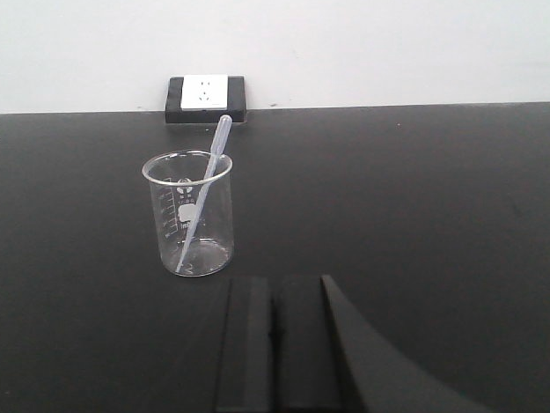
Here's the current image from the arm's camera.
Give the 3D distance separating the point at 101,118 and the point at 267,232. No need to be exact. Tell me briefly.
About 556 mm, straight-line.

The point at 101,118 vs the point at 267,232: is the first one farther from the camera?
Yes

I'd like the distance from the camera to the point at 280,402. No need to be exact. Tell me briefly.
Estimated at 75 mm.

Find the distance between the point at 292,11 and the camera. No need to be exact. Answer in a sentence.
It's roughly 801 mm from the lens.

